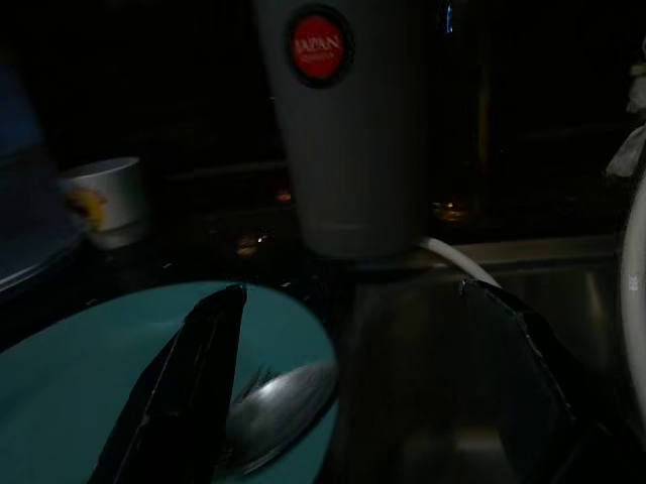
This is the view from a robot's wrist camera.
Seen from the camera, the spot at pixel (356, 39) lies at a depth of 25 centimetres.
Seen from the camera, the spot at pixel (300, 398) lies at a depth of 18 centimetres.
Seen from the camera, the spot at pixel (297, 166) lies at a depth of 32 centimetres.
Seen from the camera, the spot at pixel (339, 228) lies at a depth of 32 centimetres.
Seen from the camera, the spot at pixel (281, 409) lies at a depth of 18 centimetres.
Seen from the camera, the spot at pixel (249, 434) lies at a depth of 17 centimetres.
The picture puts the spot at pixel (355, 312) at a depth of 32 centimetres.
